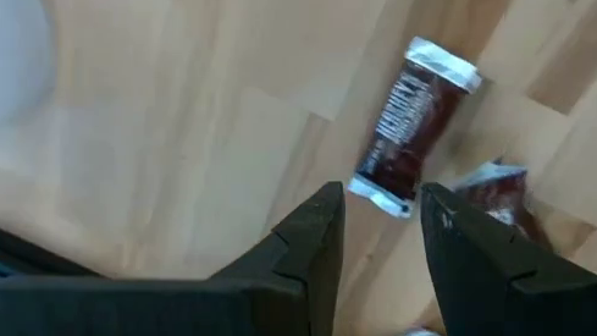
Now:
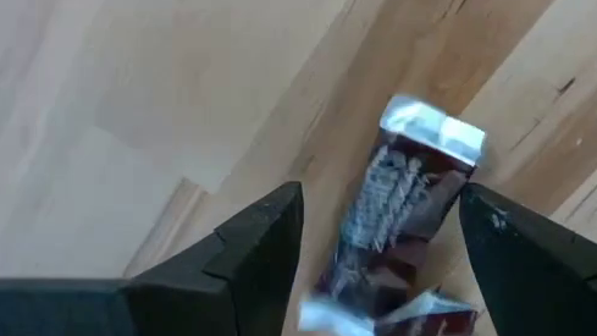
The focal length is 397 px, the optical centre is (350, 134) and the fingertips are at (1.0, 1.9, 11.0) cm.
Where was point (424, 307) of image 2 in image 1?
[486, 173]
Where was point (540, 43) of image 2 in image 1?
out of view
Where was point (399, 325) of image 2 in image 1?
[470, 188]
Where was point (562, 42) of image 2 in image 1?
out of view
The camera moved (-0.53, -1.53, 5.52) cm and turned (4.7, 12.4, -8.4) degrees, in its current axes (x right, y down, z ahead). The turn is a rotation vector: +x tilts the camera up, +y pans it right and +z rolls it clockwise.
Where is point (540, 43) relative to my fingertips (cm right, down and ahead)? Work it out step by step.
In image 1: out of view, so can't triangulate
Estimated depth ~ 11.0 cm
Right of the camera = (x - centre x) * depth / focal length = (540 - 350) * 11.0 / 397 = 5.3 cm
Down from the camera = (y - centre y) * depth / focal length = (43 - 134) * 11.0 / 397 = -2.5 cm
From the fingertips = (right, down, depth) - fingertips = (5.3, -2.5, 11.0) - (1.0, 1.9, 11.0) = (4.3, -4.4, 0.0) cm
Would the fingertips close on that exact spot? no
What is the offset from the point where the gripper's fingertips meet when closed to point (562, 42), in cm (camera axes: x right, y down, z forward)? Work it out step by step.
In image 1: out of view, so can't triangulate
Estimated depth ~ 11.0 cm
Right of the camera = (x - centre x) * depth / focal length = (562 - 350) * 11.0 / 397 = 5.9 cm
Down from the camera = (y - centre y) * depth / focal length = (42 - 134) * 11.0 / 397 = -2.5 cm
From the fingertips = (right, down, depth) - fingertips = (5.9, -2.5, 11.0) - (1.0, 1.9, 11.0) = (4.9, -4.4, 0.0) cm
Would the fingertips close on that exact spot? no
